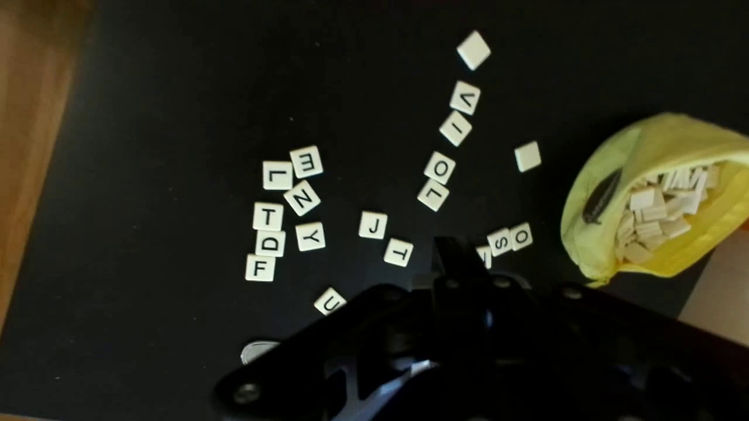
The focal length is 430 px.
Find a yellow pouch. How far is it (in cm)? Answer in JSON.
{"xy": [669, 142], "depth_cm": 31.8}
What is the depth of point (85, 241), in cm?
27.5
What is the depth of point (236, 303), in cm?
31.2
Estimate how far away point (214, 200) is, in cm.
28.9
